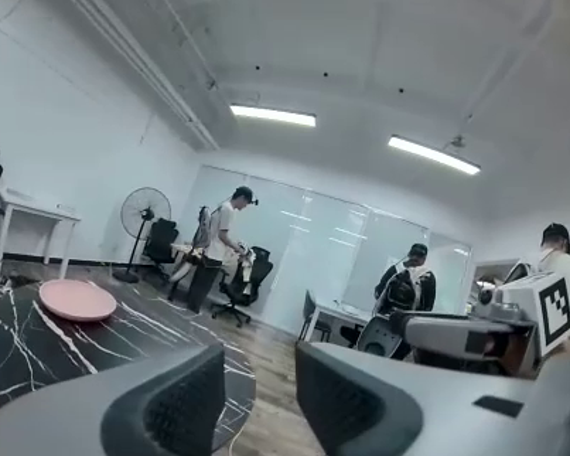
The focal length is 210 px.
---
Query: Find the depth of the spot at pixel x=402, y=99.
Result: approximately 2.64 m
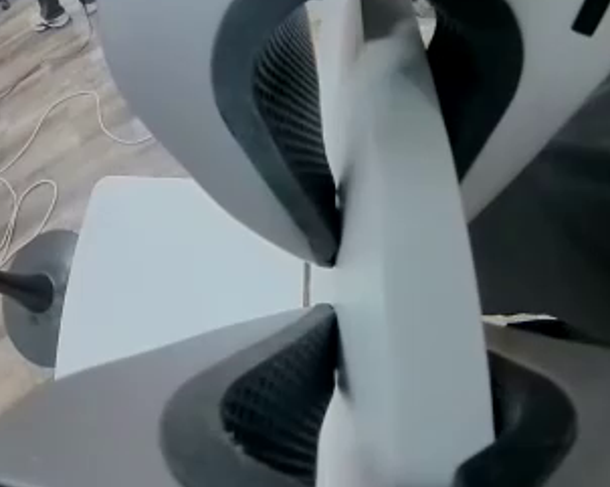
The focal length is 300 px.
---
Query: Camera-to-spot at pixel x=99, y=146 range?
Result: approximately 1.02 m
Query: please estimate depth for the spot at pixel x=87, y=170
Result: approximately 1.00 m
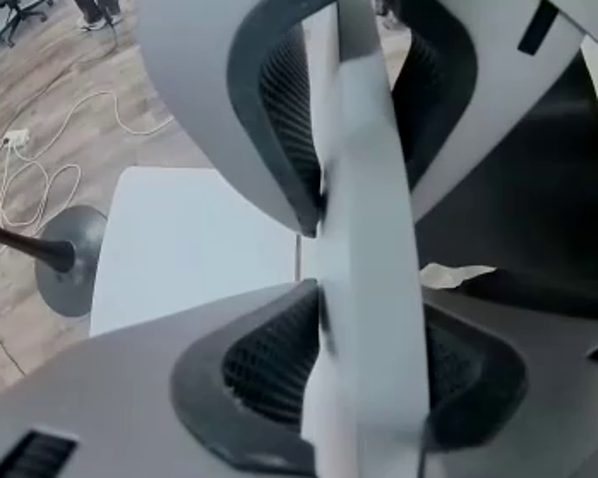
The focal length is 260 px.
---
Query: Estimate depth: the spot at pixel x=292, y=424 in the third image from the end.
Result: approximately 1.15 m
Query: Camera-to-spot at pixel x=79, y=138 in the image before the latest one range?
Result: approximately 1.03 m
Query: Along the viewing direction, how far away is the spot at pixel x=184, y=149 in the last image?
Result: approximately 0.98 m
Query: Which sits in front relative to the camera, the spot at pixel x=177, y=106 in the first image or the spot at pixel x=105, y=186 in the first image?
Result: the spot at pixel x=105, y=186 in the first image
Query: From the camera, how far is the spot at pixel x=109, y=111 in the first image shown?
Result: approximately 2.07 m
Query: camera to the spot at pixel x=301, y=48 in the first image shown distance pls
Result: approximately 2.40 m
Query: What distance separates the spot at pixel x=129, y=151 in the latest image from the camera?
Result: approximately 0.99 m
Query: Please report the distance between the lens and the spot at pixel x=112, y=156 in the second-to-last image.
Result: approximately 1.01 m
